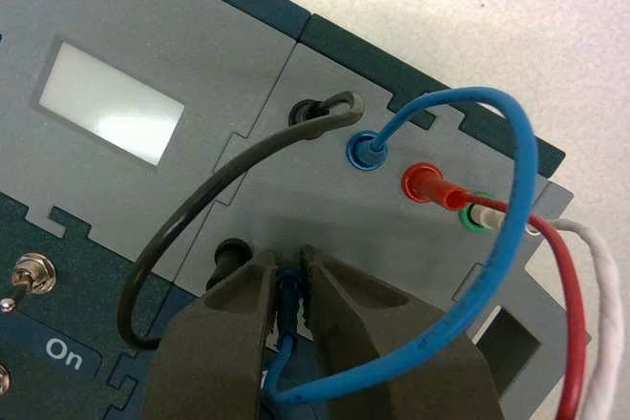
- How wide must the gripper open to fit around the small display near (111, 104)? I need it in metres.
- About 0.025 m.
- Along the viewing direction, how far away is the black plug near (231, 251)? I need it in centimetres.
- Around 14.2 cm.
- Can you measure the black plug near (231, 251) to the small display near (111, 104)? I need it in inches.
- I get 2.7 in.
